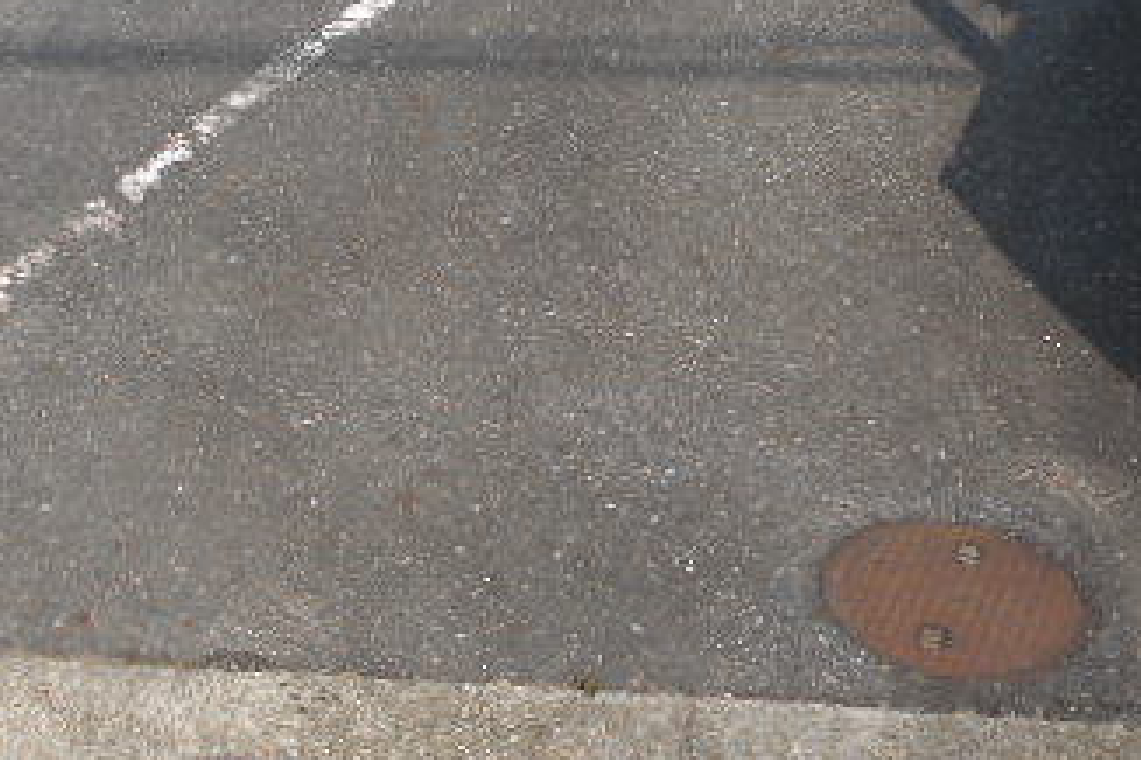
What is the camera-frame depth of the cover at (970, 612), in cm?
226.0
